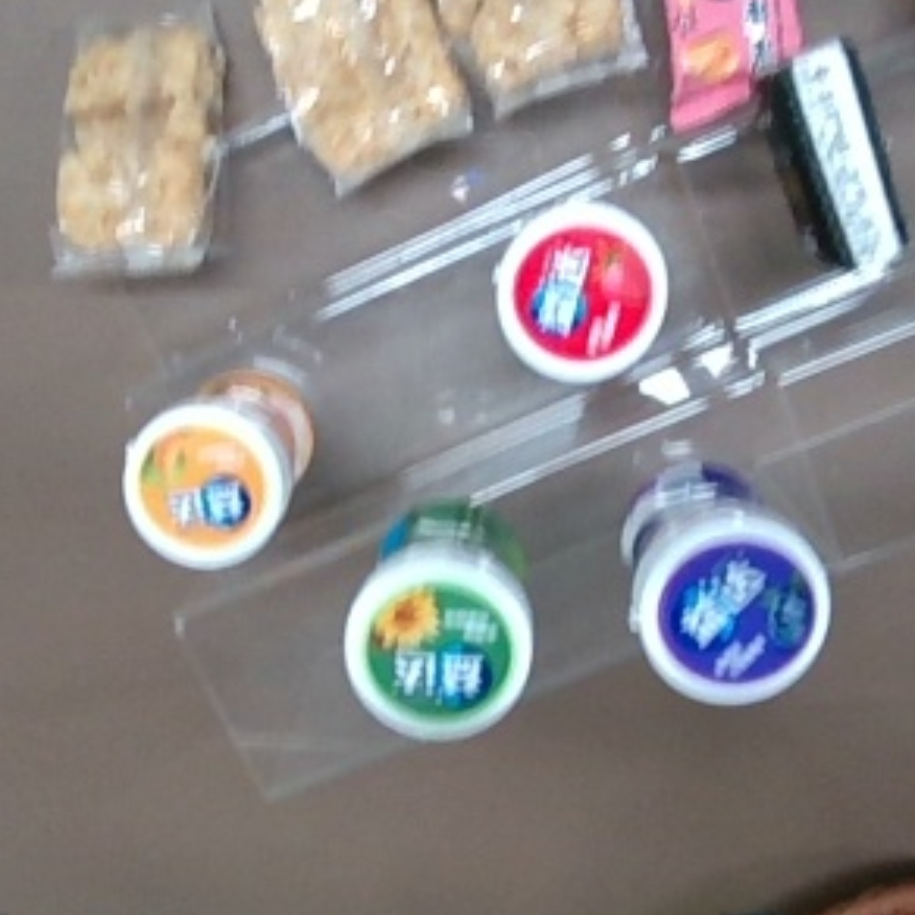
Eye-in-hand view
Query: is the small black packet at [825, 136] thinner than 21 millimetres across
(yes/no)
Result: No.
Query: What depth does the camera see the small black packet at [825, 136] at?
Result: 40 centimetres from the camera.
